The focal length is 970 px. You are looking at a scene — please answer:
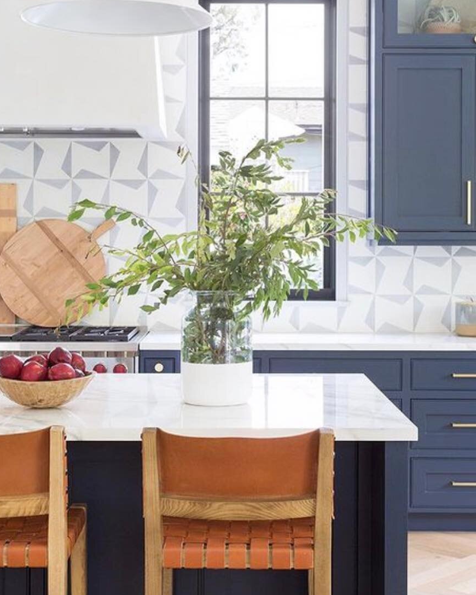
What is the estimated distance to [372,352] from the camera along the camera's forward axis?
176 inches

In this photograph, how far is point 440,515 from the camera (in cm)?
456

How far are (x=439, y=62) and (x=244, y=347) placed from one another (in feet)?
8.07

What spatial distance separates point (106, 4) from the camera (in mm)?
2518

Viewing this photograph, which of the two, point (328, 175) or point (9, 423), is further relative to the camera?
point (328, 175)

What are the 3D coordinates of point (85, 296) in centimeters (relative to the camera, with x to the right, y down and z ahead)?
(-46, 0, 293)

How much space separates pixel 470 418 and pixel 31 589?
2446mm

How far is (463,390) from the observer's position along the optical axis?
450cm

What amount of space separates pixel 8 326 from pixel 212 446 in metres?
2.78

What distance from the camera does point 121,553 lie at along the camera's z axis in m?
2.72

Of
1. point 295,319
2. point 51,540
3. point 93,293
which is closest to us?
point 51,540

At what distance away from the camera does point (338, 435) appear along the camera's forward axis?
241 cm

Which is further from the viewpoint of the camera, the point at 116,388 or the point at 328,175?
the point at 328,175

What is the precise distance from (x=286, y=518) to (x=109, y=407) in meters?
0.61

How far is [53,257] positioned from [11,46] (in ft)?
3.71

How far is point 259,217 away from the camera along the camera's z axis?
8.68 ft

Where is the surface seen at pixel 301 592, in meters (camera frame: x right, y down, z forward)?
(0.17, 0.82, 2.73)

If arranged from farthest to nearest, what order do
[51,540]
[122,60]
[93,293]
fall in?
[122,60] → [93,293] → [51,540]

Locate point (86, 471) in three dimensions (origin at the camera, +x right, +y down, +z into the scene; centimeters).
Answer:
(-42, 48, 272)

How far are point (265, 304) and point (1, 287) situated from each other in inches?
98.5

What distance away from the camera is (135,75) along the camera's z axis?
13.7 feet

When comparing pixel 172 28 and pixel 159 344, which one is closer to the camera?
pixel 172 28

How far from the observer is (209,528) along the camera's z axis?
7.79 ft
